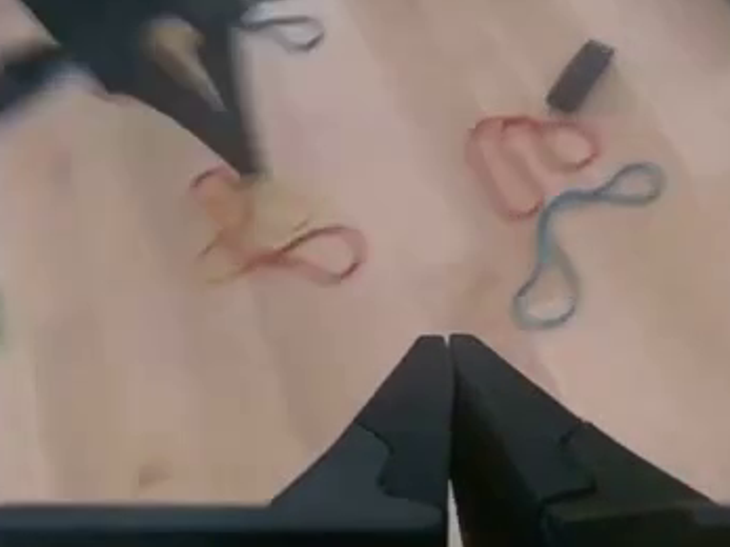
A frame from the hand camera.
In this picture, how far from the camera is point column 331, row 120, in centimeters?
47.6 cm
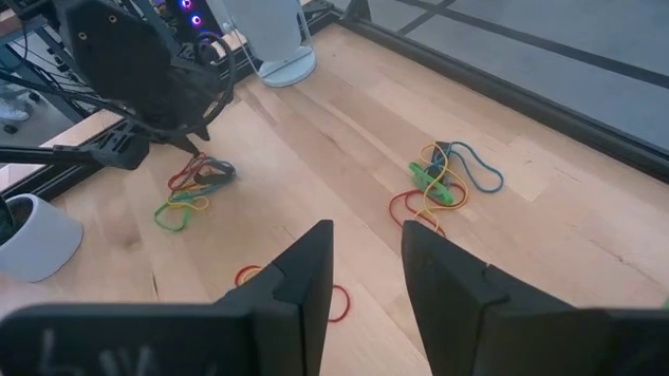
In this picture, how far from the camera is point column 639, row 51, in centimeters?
158.4 cm
